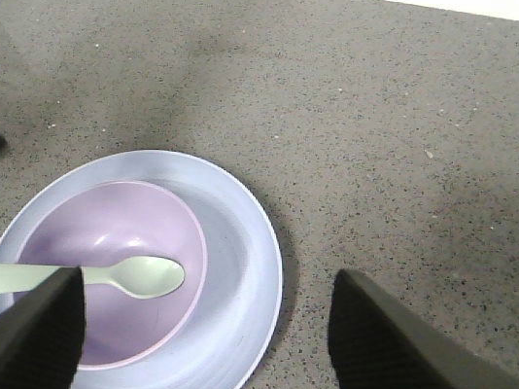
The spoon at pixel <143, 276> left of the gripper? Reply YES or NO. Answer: YES
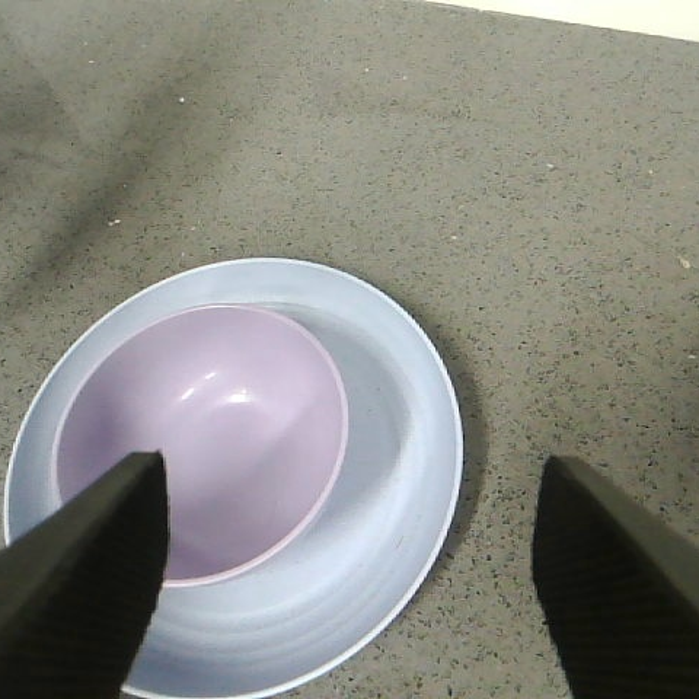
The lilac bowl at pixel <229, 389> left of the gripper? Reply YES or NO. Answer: YES
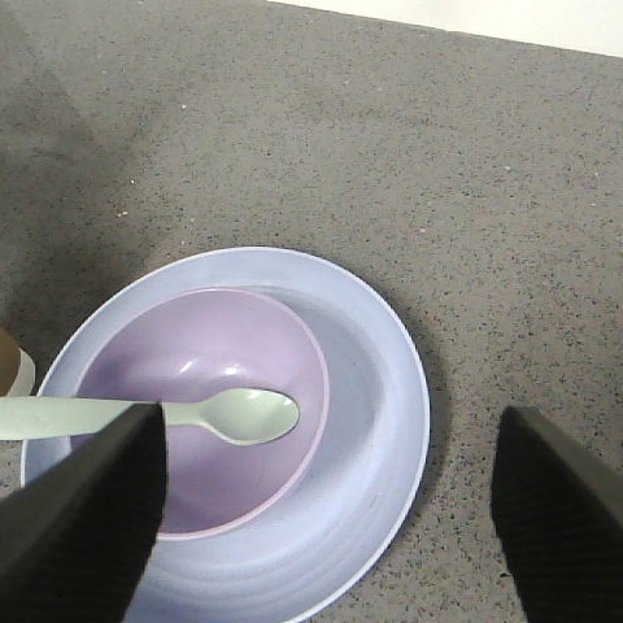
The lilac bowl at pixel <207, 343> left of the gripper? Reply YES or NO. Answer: YES
